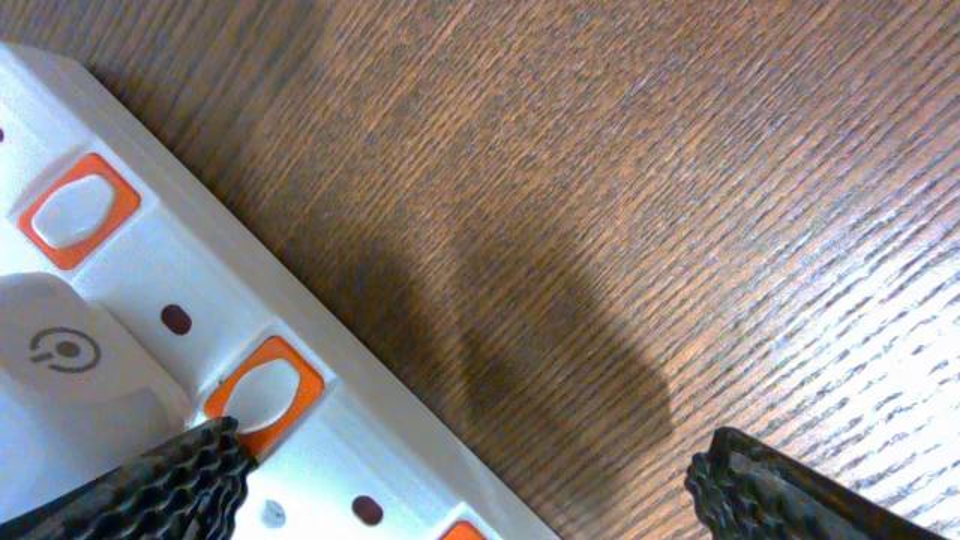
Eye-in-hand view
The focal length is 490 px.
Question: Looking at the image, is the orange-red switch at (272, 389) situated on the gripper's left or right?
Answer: left

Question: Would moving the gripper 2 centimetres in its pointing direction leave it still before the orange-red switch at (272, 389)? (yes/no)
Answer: No

